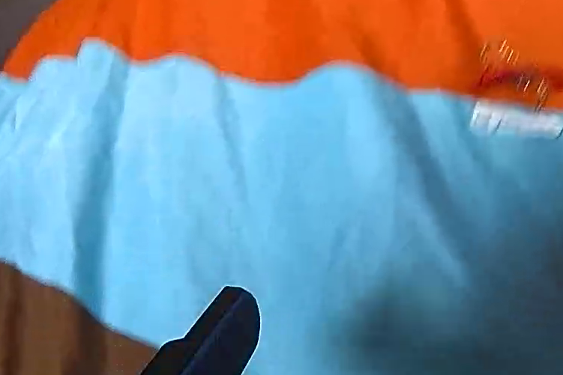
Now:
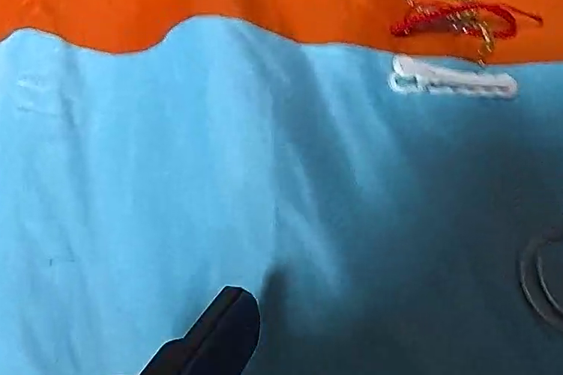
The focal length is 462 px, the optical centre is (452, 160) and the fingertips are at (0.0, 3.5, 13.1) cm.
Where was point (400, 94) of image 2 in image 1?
[478, 132]
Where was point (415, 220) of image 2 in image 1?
[487, 224]
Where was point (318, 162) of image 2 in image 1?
[420, 179]
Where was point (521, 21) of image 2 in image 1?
out of view
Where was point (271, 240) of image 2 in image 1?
[388, 228]
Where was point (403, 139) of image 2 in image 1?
[480, 164]
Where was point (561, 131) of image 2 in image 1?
out of view
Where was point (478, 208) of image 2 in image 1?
[530, 212]
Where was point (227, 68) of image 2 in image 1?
[353, 104]
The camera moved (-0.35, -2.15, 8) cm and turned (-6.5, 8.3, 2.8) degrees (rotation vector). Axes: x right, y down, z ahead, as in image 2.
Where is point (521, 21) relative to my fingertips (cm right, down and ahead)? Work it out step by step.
Match in image 1: out of view, so can't triangulate
Depth by eye ~ 22.8 cm
Right of the camera ~ 3.5 cm
Down from the camera ~ -7.2 cm
Offset = (right, down, depth) - fingertips = (3.5, -7.2, 22.8) - (0.0, 3.5, 13.1) = (3.5, -10.7, 9.7) cm
Between the fingers? no
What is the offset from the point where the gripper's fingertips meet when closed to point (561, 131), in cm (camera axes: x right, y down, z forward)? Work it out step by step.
Match in image 1: out of view, so can't triangulate
Depth by eye ~ 20.2 cm
Right of the camera = (x - centre x) * depth / focal length = (561 - 452) * 20.2 / 462 = 4.8 cm
Down from the camera = (y - centre y) * depth / focal length = (131 - 160) * 20.2 / 462 = -1.3 cm
Offset = (right, down, depth) - fingertips = (4.8, -1.3, 20.2) - (0.0, 3.5, 13.1) = (4.8, -4.8, 7.1) cm
Between the fingers? no
